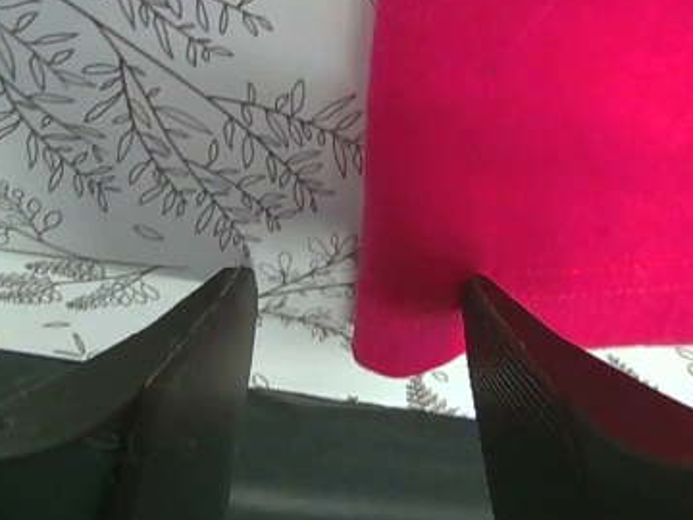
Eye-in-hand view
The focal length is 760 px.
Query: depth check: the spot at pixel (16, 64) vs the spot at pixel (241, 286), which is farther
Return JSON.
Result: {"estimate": "spot at pixel (241, 286)"}
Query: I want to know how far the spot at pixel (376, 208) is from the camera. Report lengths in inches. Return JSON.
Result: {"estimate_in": 5.4}
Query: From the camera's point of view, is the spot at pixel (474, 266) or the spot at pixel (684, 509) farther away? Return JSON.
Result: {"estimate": "spot at pixel (474, 266)"}
